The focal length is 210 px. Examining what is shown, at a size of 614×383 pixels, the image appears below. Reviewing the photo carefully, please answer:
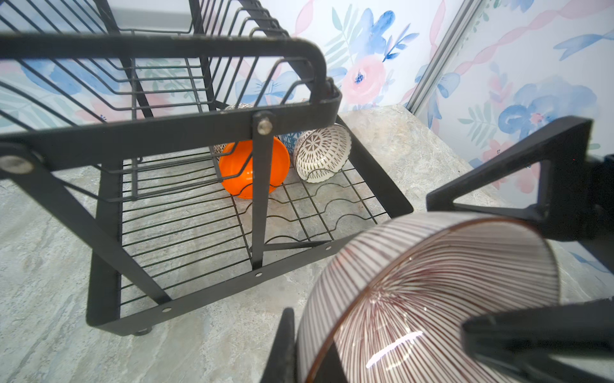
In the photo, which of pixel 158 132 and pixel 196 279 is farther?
pixel 196 279

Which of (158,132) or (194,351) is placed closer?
(158,132)

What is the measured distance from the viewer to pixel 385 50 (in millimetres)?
536

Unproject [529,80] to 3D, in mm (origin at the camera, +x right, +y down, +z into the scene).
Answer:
(506, -240, 479)

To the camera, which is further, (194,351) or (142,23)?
(142,23)

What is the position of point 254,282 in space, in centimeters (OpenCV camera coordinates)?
(-6.1, 10.5, 27.8)

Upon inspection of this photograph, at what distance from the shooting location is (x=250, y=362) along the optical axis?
0.820 feet

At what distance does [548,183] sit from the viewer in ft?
0.419

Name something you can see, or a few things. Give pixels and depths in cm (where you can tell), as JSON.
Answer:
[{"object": "white lattice bowl", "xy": [322, 155], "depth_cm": 43.3}, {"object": "dish rack", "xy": [166, 132], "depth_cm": 9.8}, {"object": "orange bowl", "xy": [238, 177]}, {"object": "pinkish striped bowl", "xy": [432, 298], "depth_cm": 11.7}]

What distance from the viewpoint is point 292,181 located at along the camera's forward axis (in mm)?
418

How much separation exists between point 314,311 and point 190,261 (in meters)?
0.287

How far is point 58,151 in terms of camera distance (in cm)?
8.5

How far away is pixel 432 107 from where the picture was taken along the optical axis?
2.234ft

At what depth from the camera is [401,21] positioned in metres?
0.501

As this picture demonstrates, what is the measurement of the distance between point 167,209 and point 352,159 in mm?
343

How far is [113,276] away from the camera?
247mm

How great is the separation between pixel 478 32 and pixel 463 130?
22.2cm

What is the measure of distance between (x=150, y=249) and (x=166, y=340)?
11.6 cm
